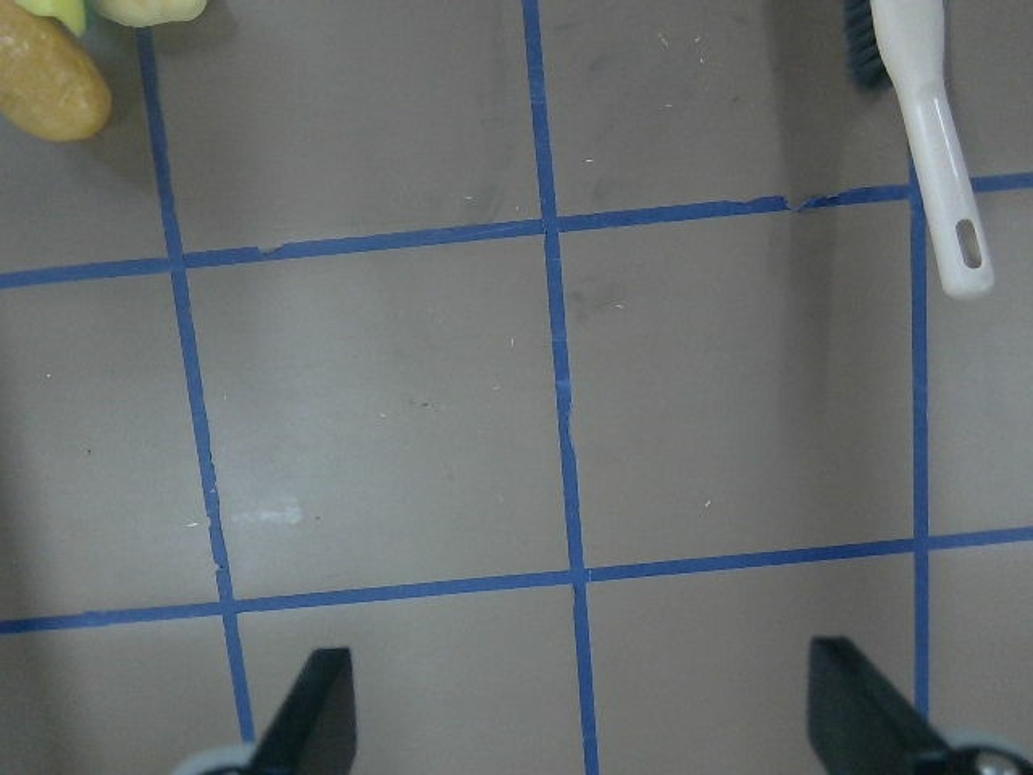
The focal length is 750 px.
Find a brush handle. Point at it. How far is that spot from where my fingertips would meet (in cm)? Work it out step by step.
Where the fingertips would meet: at (575, 660), depth ≈ 16.0 cm
Brush handle: at (956, 226), depth ≈ 40.4 cm
Ahead = object depth - fingertip depth = 40.4 - 16.0 = 24.4 cm
Right of the fingertips ≈ 22.5 cm
Down from the fingertips ≈ -14.6 cm
Straight-line distance = √(ahead² + right² + down²) = √(24.4² + 22.5² + (-14.6)²) = 36.3 cm
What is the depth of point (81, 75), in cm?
43.0
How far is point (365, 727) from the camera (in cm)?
53.8
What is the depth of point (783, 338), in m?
0.496
